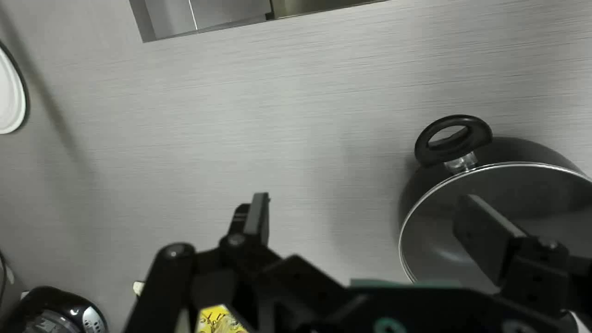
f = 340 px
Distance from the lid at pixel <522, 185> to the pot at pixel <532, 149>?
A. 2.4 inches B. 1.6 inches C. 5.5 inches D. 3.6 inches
A. 2.4 inches
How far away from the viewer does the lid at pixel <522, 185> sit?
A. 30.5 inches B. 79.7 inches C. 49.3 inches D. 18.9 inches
D. 18.9 inches
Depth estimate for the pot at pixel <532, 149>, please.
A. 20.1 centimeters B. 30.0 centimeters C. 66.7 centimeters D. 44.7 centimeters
D. 44.7 centimeters
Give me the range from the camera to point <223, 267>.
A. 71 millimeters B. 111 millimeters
B. 111 millimeters
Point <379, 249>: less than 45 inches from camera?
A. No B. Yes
B. Yes
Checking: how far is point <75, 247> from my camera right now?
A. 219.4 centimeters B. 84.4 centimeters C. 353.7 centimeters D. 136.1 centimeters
B. 84.4 centimeters
